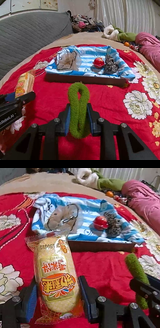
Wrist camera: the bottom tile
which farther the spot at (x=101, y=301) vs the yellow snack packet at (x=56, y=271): the yellow snack packet at (x=56, y=271)
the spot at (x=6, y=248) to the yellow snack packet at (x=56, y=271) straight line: 0.19 m
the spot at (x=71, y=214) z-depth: 0.30 m
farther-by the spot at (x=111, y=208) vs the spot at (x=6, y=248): 0.22 m
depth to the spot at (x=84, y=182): 0.95 m
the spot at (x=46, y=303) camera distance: 0.08 m
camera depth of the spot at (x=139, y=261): 0.15 m
